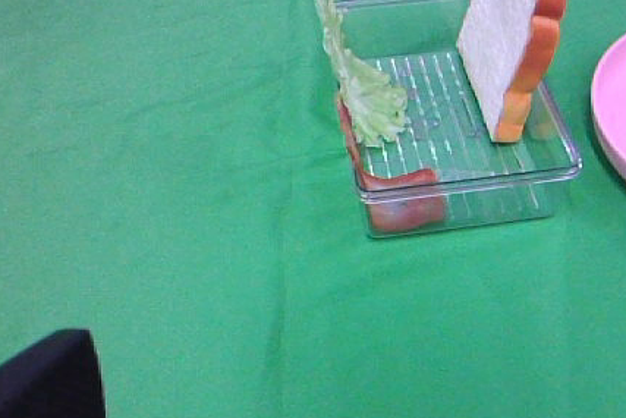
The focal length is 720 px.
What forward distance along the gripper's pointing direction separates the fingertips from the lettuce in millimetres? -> Around 395 mm
